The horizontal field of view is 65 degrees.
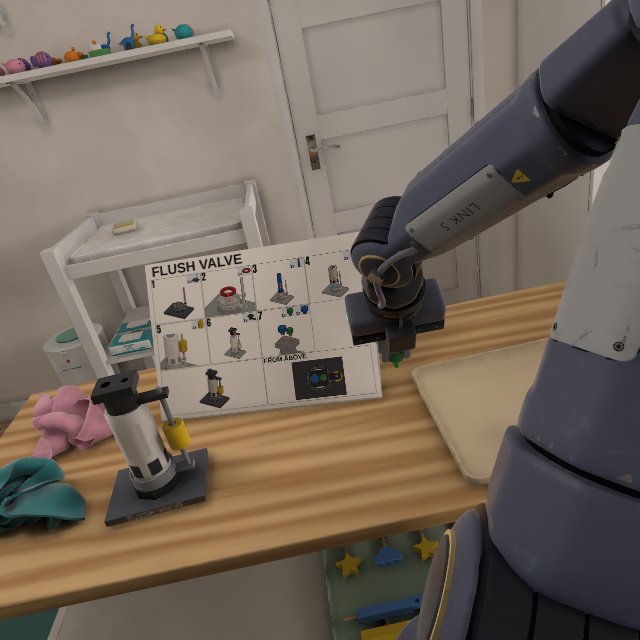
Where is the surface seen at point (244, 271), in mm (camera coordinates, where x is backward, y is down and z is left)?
(-932, -91, 142)

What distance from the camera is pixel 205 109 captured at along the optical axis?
2067 mm

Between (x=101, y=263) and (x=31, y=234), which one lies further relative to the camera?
(x=31, y=234)

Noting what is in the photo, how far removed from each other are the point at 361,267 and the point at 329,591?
2.475ft

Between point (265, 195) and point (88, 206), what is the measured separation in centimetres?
77.8

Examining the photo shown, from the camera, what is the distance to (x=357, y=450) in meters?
0.786

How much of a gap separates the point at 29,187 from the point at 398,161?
1617 mm

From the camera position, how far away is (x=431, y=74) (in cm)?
212.5

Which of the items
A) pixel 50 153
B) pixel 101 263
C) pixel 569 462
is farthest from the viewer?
pixel 50 153

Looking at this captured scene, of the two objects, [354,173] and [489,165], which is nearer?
[489,165]

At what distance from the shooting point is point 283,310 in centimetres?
91.9

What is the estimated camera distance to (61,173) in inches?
83.43

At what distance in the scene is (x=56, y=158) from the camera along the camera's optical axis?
6.861 ft

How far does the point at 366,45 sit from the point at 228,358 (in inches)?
66.28

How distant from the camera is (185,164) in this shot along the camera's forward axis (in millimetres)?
2154

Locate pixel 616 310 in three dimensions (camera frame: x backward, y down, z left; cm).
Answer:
(-21.5, -0.4, -12.8)

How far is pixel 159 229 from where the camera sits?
6.253ft

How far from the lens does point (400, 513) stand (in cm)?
66.5

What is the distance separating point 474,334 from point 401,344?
1.651ft

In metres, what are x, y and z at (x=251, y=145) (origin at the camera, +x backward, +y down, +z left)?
(-2.148, -0.754, 0.296)

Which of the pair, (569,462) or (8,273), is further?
(8,273)

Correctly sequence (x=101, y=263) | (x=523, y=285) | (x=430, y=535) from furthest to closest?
1. (x=523, y=285)
2. (x=101, y=263)
3. (x=430, y=535)

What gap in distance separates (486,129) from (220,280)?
680mm
